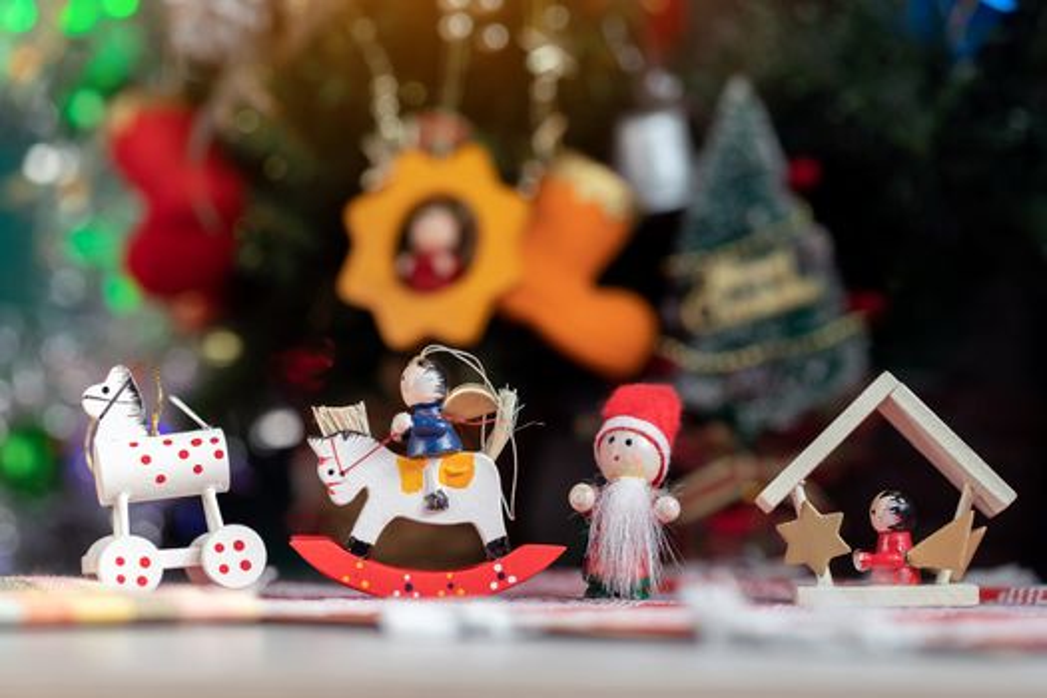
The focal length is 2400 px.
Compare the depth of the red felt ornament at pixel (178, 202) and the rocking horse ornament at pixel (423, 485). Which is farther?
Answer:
the red felt ornament
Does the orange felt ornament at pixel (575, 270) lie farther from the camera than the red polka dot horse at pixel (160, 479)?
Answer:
yes
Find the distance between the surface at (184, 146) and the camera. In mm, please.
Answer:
869 mm
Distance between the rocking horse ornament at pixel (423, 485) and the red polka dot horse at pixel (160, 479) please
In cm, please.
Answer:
6.3 cm
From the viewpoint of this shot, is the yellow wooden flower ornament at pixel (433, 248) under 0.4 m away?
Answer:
no
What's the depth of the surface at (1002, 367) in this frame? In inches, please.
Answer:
34.6 in
